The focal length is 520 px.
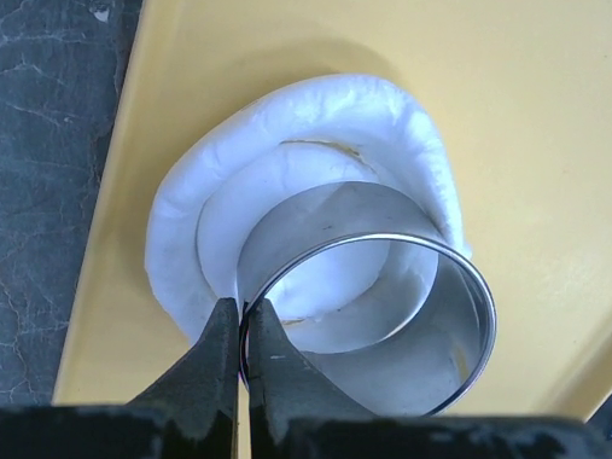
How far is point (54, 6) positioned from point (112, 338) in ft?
0.362

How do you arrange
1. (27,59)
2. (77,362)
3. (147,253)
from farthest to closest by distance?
(77,362) → (147,253) → (27,59)

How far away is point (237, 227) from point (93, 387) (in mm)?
91

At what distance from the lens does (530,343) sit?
0.744 ft

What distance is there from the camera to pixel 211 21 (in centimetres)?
14.1

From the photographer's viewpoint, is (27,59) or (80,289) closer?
(27,59)

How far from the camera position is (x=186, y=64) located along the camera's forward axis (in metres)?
0.144

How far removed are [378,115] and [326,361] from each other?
3.09 inches

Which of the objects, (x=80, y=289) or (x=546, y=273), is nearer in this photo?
(x=80, y=289)

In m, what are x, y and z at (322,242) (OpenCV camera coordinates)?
(0.004, 0.003, 0.131)

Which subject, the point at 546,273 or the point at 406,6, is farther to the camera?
the point at 546,273

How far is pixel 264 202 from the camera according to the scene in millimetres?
155

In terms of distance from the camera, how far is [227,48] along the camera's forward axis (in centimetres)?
14.5

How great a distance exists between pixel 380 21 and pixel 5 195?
12.2 centimetres

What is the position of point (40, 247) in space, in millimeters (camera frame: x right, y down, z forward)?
(-86, 6, 160)

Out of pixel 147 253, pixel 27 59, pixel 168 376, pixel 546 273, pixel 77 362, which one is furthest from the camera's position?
pixel 546 273

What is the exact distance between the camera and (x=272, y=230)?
0.147 m

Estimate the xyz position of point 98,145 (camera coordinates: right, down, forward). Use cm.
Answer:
(-6.2, -2.5, 15.0)

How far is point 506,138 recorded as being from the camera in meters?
0.178

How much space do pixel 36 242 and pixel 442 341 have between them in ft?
0.428

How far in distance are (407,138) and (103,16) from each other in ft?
0.292

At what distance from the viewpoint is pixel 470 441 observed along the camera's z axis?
0.033 m

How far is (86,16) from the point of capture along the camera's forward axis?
0.437 feet
